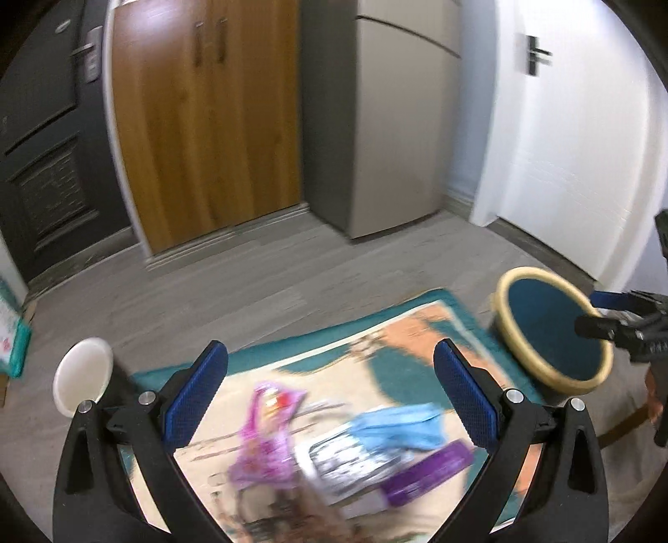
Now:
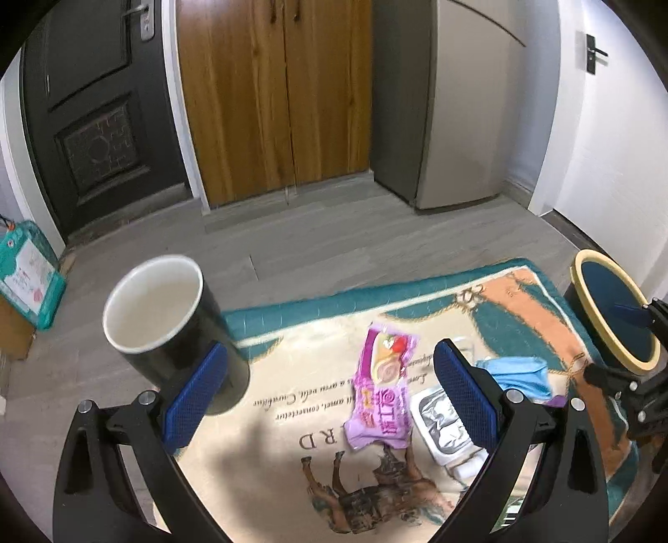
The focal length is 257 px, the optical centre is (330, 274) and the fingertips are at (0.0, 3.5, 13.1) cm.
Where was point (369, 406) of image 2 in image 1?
[252, 454]
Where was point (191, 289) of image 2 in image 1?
[105, 365]
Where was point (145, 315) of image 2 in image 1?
[82, 382]
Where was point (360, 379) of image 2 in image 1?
[245, 431]
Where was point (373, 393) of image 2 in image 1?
[257, 444]
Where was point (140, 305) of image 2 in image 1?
[75, 377]
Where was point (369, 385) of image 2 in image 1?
[253, 437]
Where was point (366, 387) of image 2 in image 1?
[250, 438]
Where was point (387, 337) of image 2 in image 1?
[271, 395]
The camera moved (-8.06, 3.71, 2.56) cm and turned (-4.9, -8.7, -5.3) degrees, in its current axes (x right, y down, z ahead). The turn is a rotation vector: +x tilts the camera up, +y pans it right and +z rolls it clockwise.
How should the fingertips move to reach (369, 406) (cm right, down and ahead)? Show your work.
Match in image 1: (252, 454)
Lens distortion: too large to triangulate
Depth ≈ 16.8 cm
Right of the camera ≈ 2.8 cm
Down from the camera ≈ 9.6 cm
From the fingertips = (right, down, depth) - fingertips = (2.8, 9.6, 16.8) - (0.0, 3.5, 13.1) = (2.8, 6.1, 3.7) cm
Between the fingers? no
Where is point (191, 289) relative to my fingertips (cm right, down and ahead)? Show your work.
Match in image 1: (105, 365)
Lens distortion: too large to triangulate
Depth ≈ 15.1 cm
Right of the camera ≈ -9.2 cm
Down from the camera ≈ 1.0 cm
From the fingertips = (right, down, depth) - fingertips = (-9.2, 1.0, 15.1) - (0.0, 3.5, 13.1) = (-9.2, -2.5, 2.0) cm
Between the fingers? no
